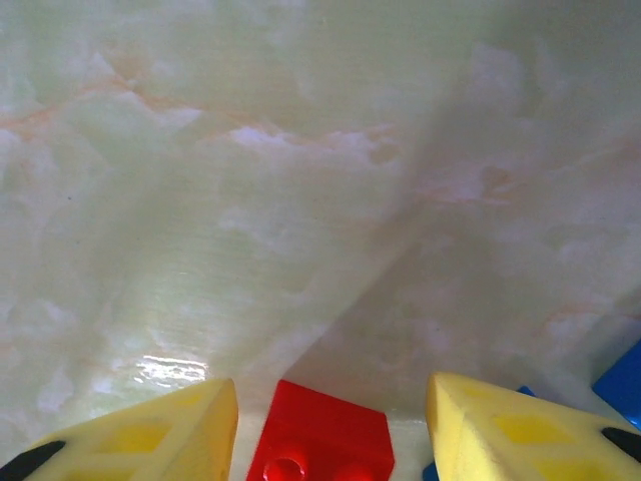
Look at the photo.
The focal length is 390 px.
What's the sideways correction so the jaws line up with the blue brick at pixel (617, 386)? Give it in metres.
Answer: 0.071 m to the right
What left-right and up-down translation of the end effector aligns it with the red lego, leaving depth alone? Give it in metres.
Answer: 0.003 m to the left; 0.007 m down
